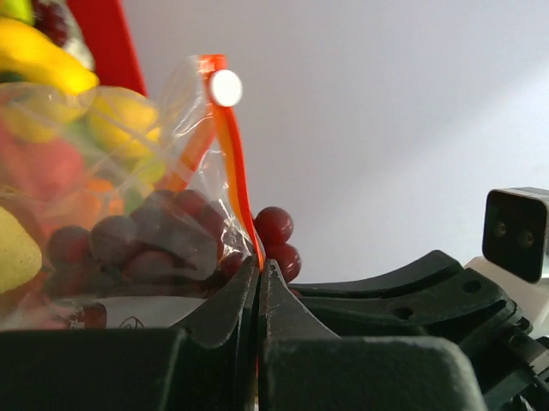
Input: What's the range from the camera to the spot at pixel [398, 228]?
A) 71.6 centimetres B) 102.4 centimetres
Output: A
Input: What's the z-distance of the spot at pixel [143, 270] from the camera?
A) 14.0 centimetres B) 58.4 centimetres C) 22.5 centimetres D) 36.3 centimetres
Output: A
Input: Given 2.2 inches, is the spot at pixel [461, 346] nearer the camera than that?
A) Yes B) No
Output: B
